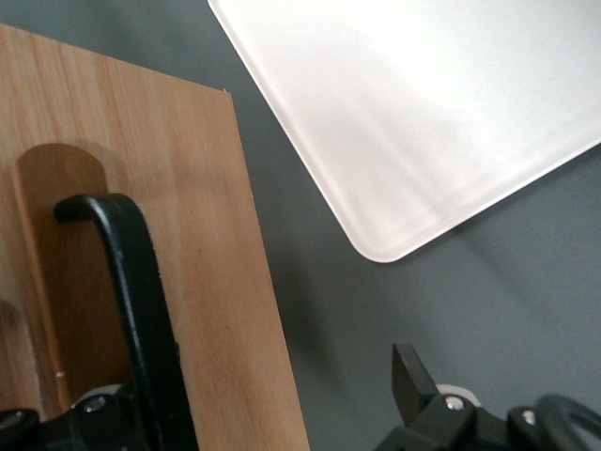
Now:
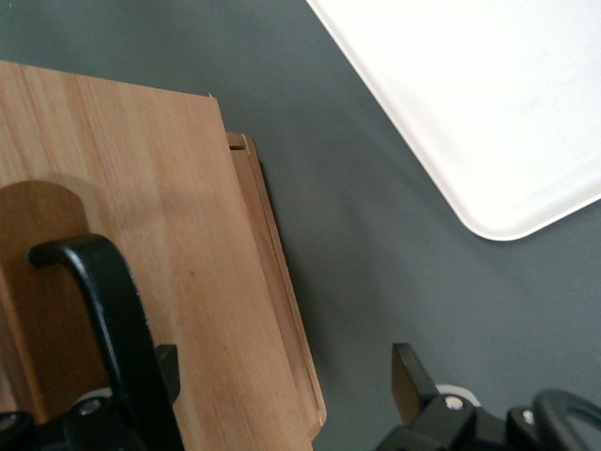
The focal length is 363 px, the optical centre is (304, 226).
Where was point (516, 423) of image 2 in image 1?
on the gripper
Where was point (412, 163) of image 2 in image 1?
[318, 195]
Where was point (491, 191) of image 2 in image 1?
[376, 221]
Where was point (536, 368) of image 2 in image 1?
hidden
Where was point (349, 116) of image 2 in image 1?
[272, 154]
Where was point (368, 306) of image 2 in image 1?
[287, 317]
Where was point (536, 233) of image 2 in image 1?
[409, 258]
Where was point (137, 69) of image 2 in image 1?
hidden
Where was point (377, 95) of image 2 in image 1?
[292, 137]
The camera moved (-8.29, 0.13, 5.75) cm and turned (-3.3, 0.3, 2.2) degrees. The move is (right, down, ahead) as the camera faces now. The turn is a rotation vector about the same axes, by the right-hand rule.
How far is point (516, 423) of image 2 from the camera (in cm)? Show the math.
Match in image 1: it moves with the camera, so can't triangulate
Depth ≈ 8.8 cm
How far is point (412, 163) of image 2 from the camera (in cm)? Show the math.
Match in image 1: (318, 195)
Lens distortion: small
Corrected for the turn = (318, 195) rotated by (3.3, -0.3, -2.2) degrees = (315, 173)
Parallax in x = 315 - 412 = -97 px
Pixels from centre = 315 - 304 = 11 px
Depth = (focal length * move right - pixels from centre * move ahead) / parallax = (363 * (-8.29) - 11 * 5.75) / (-97) = (-3009.27 - 63.25) / (-97) = -3072.52 / (-97) = 31.7 cm
